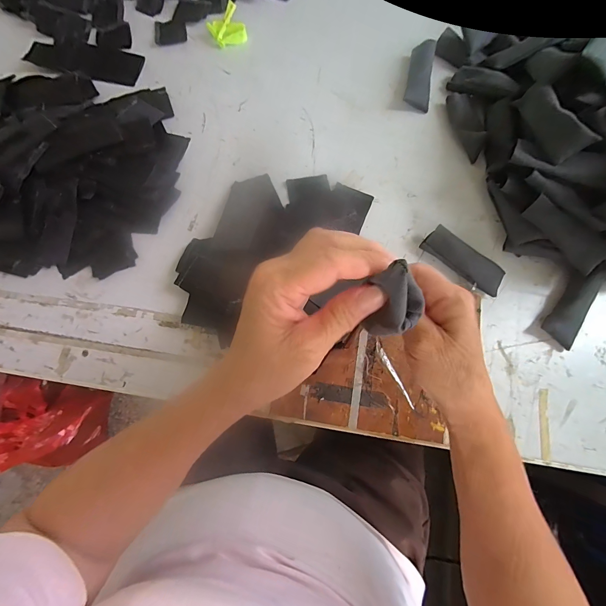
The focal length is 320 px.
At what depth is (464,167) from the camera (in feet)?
1.450

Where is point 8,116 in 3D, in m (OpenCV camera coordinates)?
(-0.396, -0.251, 0.426)

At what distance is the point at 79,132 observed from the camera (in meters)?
0.418

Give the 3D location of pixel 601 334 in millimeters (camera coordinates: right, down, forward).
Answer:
(363, 38, 385)

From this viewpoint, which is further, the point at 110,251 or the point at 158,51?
the point at 158,51

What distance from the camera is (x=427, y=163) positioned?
1.459 feet

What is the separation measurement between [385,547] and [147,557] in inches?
9.31

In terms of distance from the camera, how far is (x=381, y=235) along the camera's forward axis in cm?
41.8

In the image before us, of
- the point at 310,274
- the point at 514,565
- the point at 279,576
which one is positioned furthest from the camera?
the point at 279,576

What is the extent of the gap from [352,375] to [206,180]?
32.7 centimetres

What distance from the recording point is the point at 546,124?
366 millimetres

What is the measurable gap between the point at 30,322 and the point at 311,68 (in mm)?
535

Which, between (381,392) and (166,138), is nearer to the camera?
(381,392)

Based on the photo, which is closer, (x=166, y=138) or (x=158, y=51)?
(x=166, y=138)

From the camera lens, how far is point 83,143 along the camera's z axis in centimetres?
41.2

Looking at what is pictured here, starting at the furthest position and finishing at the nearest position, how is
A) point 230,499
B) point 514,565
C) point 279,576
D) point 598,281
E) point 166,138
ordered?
1. point 166,138
2. point 598,281
3. point 230,499
4. point 279,576
5. point 514,565

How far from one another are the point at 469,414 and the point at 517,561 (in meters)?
0.100

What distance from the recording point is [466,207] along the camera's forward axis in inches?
16.89

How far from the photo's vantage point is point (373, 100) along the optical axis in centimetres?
47.6

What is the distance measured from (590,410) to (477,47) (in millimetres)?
511

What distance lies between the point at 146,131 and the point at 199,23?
0.767 ft

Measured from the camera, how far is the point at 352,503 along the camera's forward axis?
0.378 meters

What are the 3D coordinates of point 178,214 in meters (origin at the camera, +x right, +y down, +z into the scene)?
(-0.167, -0.119, 0.426)
